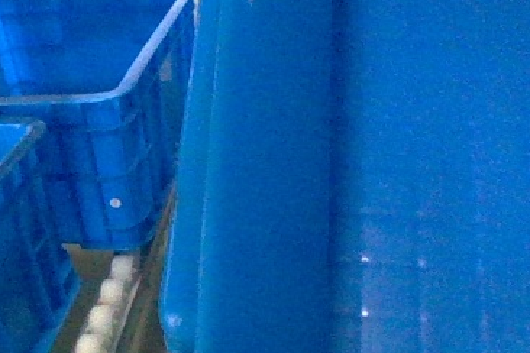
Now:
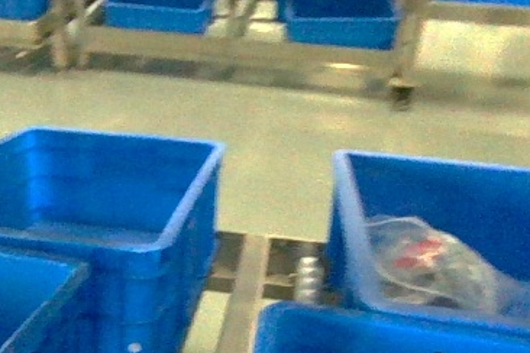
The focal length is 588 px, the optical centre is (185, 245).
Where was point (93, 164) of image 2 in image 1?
[64, 19]
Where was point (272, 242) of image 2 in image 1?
hidden
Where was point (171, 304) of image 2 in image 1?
[150, 153]
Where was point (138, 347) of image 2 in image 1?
[119, 202]
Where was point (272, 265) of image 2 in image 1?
hidden
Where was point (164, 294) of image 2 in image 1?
[138, 140]
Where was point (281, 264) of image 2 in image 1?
hidden
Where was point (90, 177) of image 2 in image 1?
[64, 35]
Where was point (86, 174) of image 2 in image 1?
[58, 32]
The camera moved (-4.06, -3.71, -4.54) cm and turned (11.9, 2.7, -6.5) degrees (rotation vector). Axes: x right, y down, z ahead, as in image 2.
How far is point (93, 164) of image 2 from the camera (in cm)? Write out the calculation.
Same point in image 1: (64, 19)
Lens distortion: small
With the camera's turn undone = (64, 19) rotated by (-11.9, -2.7, 6.5) degrees = (61, 136)
Disparity in x = 61 − 93 = -32 px
Pixels from centre = 61 − 185 = -124 px
Depth = (focal length × move right − pixels from centre × move ahead) ÷ disparity = (588 × (-4.06) − (-124) × (-4.54)) ÷ (-32) = (-2387.28 − 562.96) ÷ (-32) = -2950.24 ÷ (-32) = 92.2 cm
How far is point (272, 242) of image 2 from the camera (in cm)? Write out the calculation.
Same point in image 1: hidden, so can't triangulate
Depth by eye ≈ 95.1 cm
